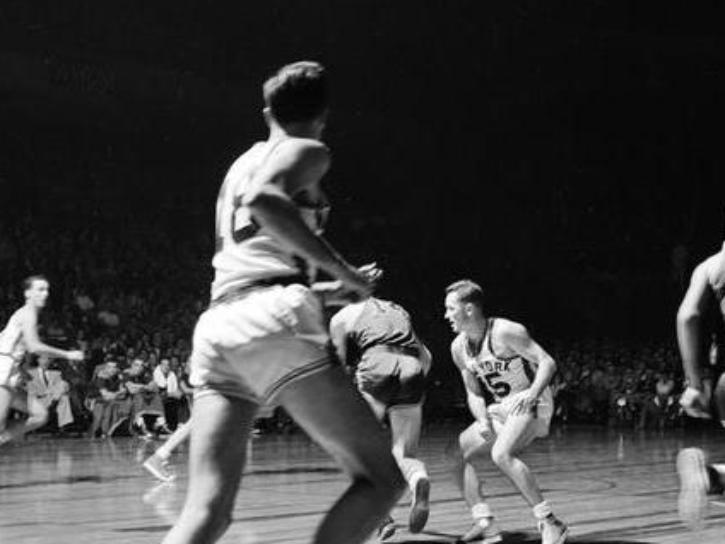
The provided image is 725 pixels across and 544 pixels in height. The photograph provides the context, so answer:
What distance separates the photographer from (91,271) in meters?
27.4

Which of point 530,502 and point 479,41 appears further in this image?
point 479,41

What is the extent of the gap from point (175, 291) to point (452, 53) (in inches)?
317

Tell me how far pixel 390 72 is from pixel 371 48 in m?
1.20

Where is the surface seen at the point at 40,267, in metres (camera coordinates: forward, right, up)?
(26.61, -6.28, 0.08)

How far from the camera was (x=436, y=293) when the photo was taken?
32827mm

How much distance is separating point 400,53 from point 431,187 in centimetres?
509

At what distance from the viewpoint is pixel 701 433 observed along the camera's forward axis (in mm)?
25390

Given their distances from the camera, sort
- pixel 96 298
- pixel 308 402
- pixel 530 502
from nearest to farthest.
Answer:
pixel 308 402 → pixel 530 502 → pixel 96 298

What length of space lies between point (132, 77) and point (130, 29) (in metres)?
1.12

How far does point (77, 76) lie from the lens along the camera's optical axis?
27.6 meters

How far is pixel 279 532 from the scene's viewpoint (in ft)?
29.4

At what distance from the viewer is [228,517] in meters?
3.88

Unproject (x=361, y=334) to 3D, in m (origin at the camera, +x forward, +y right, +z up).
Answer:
(9.06, -0.01, -0.42)

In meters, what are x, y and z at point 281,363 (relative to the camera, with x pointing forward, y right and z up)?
(3.79, -0.23, -0.26)

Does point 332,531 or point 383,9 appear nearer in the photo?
point 332,531

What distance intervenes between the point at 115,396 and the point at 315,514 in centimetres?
1189

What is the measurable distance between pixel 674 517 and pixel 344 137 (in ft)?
75.5

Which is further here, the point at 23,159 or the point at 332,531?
the point at 23,159

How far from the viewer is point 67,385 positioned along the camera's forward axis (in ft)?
71.1

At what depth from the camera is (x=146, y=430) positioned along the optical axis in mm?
22114

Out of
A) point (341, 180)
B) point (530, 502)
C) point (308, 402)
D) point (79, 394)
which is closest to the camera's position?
point (308, 402)

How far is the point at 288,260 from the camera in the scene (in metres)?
3.93
